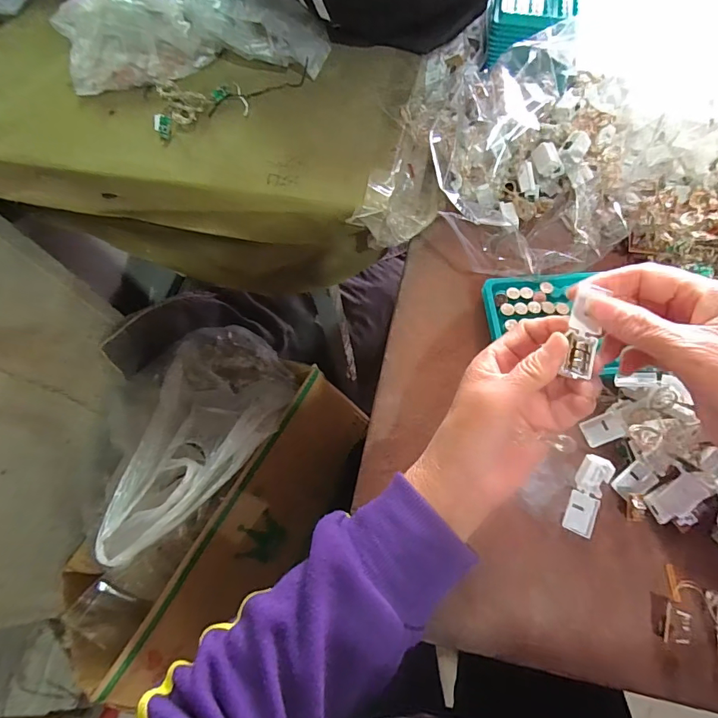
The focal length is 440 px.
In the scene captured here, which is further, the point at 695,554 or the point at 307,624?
the point at 695,554

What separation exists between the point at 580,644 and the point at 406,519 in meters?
0.145

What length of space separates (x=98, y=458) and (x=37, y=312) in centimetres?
25.2

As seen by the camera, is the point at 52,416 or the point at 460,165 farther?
the point at 52,416

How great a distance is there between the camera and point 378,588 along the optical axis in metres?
0.253

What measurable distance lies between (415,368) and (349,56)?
38.4cm

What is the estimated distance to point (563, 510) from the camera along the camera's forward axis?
1.029ft

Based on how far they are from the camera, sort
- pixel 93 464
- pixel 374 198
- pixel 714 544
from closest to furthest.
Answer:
pixel 714 544 → pixel 374 198 → pixel 93 464

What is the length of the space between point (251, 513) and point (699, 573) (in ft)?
1.509

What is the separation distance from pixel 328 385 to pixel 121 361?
0.372 m

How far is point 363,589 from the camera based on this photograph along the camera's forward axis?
9.96 inches

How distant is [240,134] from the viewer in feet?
1.468

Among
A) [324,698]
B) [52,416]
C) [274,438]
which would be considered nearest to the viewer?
[324,698]

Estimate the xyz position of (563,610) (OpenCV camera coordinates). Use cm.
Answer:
(13.5, 16.3, 29.2)

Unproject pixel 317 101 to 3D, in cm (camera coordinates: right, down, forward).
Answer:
(-4.4, -28.1, 45.8)

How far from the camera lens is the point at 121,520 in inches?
17.35

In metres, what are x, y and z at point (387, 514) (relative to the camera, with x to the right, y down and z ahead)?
(0.018, 0.090, 0.265)

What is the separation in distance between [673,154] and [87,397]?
846 millimetres

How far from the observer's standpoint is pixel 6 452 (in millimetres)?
611

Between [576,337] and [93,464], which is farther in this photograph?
[93,464]

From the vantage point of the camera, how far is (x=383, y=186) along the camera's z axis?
1.305 ft

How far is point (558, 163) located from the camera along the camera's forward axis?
1.254 ft

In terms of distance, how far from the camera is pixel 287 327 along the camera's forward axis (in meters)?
0.845
